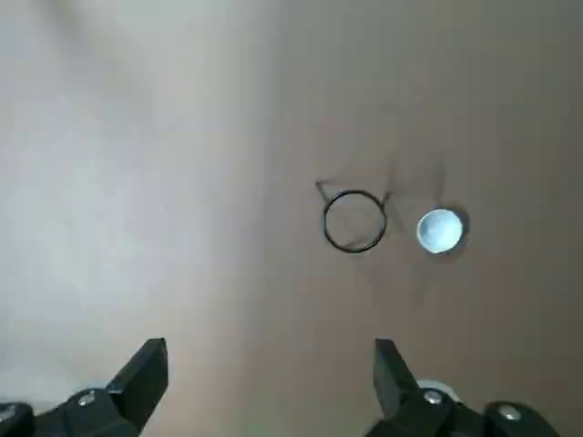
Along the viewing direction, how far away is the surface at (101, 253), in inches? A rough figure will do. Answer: Relative to the camera, the surface at (101, 253) sits at a depth of 24 inches.
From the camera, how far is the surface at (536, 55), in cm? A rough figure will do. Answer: The camera is separated from the surface at (536, 55) by 51 centimeters.
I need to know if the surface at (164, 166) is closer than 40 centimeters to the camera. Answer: no
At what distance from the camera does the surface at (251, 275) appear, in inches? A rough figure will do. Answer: From the lens, the surface at (251, 275) is about 24 inches away.
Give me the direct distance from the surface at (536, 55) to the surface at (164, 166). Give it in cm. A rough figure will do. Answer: The 3D distance between the surface at (536, 55) and the surface at (164, 166) comes to 59 centimeters.
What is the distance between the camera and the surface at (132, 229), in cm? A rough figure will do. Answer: From the viewpoint of this photo, the surface at (132, 229) is 61 centimeters away.
